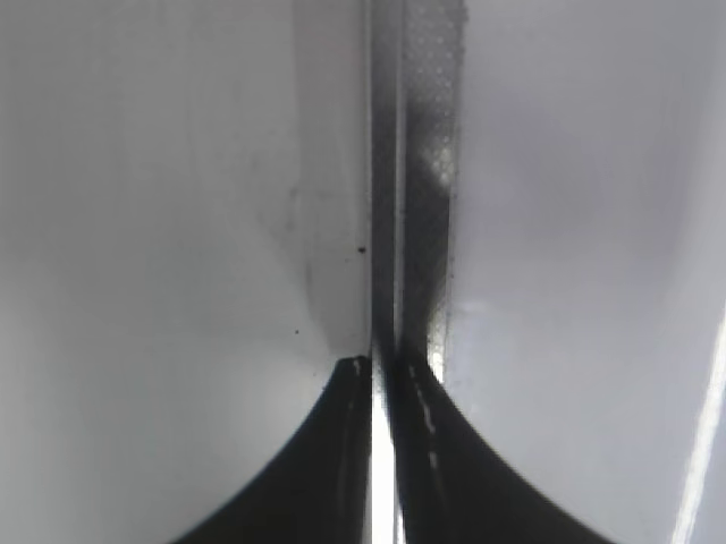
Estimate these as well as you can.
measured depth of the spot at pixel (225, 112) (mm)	118
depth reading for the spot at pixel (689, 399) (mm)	145
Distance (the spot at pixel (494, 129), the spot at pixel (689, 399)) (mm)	89
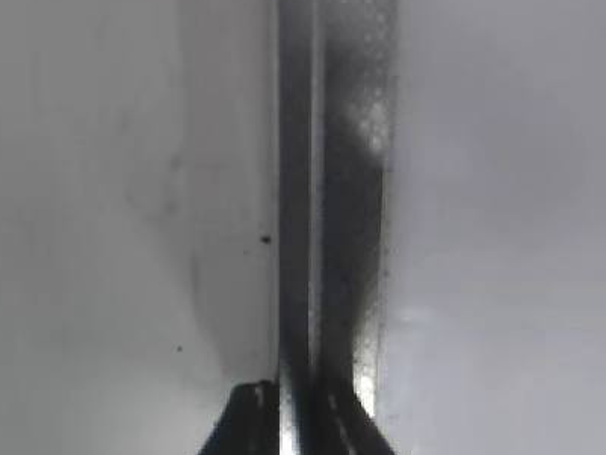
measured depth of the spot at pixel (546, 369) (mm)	132
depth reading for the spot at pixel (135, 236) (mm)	124
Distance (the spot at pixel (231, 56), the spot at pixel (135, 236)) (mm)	34
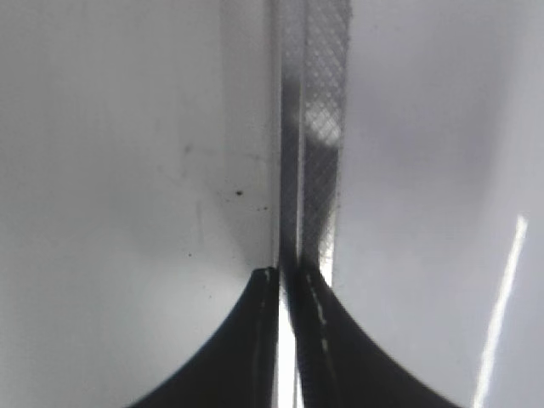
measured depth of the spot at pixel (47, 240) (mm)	128
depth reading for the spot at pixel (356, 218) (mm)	133
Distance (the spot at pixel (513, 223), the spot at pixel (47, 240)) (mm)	147
